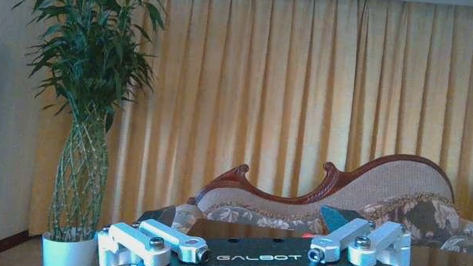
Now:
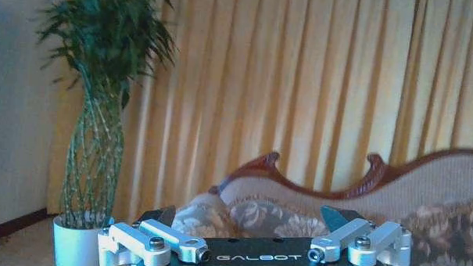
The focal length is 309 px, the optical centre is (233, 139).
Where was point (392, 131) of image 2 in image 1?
[346, 143]
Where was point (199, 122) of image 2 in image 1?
[176, 142]
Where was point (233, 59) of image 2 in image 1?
[205, 85]
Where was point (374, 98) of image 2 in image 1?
[329, 115]
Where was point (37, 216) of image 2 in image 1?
[19, 238]
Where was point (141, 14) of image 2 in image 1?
[124, 48]
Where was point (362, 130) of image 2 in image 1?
[320, 144]
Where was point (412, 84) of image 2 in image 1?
[360, 103]
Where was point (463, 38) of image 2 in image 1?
[397, 64]
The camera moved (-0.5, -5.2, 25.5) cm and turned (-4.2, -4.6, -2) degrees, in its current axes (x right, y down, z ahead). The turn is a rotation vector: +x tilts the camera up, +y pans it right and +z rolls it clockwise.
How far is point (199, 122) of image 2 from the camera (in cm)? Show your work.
In image 1: (176, 142)
Lens distortion: small
Corrected for the turn = (176, 142) rotated by (4.2, 4.6, 2) degrees = (202, 118)
Shift in y = 118 - 122 = -4 px, too small to triangulate
Depth by eye ≈ 237.8 cm
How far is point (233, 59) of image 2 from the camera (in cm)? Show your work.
In image 1: (205, 85)
Lens distortion: small
Corrected for the turn = (205, 85) rotated by (4.2, 4.6, 2) degrees = (232, 61)
Shift in y = 61 - 59 = 2 px, too small to triangulate
Depth by eye ≈ 231.6 cm
